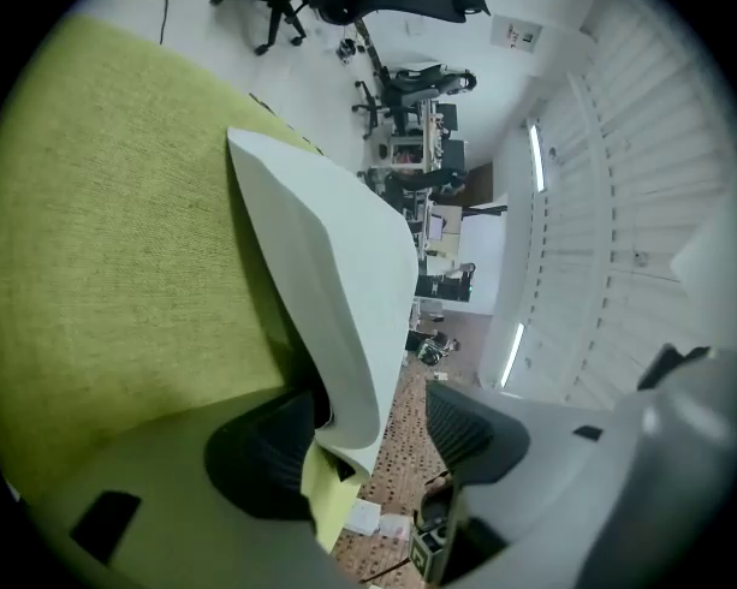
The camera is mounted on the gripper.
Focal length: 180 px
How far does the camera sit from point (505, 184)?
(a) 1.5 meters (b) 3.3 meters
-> (b)
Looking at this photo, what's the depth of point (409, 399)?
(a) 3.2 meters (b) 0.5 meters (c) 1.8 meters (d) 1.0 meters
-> (a)
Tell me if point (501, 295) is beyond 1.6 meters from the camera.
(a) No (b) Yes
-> (b)
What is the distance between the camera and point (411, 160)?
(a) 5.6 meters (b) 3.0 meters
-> (b)
